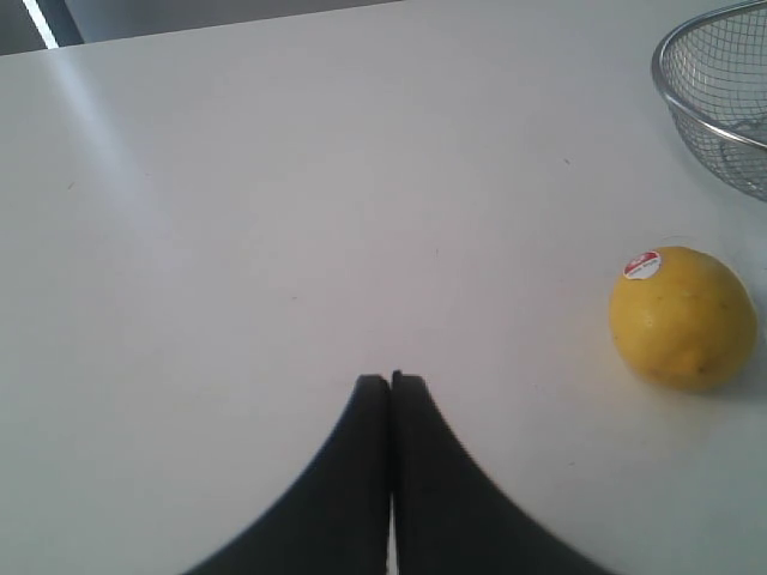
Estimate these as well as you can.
Measure the gap from the fingertips to the lemon at [683, 316]. Roughly is fine.

roughly 0.17 m

